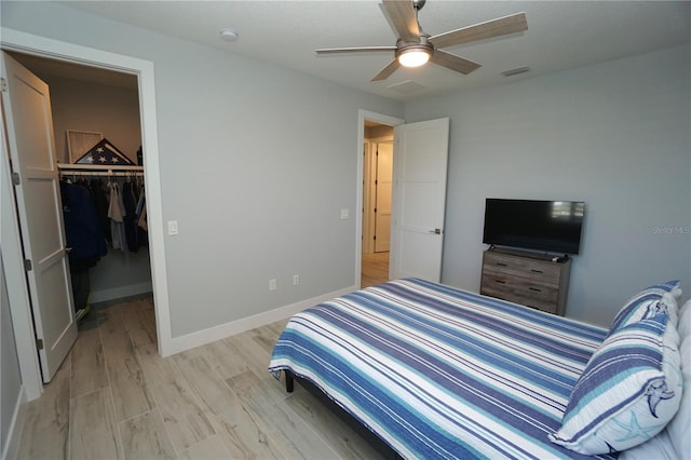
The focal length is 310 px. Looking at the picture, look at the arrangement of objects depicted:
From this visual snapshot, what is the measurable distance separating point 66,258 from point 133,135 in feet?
6.15

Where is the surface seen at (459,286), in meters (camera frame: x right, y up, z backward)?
(1.49, -0.74, -4.04)

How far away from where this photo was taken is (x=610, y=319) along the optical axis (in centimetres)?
298

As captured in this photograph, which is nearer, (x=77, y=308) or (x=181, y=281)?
(x=181, y=281)

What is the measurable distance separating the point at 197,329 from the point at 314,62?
272 centimetres

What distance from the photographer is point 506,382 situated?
1.36 m

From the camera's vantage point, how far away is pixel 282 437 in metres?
1.82

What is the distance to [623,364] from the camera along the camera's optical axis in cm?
105

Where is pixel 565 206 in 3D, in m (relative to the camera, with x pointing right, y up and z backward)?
(2.17, 0.23, -3.05)

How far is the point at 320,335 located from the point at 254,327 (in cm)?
158

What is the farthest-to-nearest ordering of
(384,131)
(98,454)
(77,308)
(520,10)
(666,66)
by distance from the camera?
(384,131), (77,308), (666,66), (520,10), (98,454)

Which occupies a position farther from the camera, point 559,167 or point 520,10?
point 559,167

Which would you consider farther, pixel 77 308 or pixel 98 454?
pixel 77 308

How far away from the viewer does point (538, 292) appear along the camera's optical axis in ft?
10.1

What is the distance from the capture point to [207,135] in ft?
8.77

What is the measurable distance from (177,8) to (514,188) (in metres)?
3.52

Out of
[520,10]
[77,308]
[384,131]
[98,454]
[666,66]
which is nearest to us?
[98,454]

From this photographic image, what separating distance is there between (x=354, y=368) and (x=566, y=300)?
2805 millimetres

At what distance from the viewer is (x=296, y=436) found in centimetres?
183

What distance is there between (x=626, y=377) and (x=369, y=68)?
2.99 metres

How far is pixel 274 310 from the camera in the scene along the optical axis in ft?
10.9

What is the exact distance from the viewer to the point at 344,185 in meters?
3.80

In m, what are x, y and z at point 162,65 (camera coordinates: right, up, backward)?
(-1.42, 1.28, -2.40)
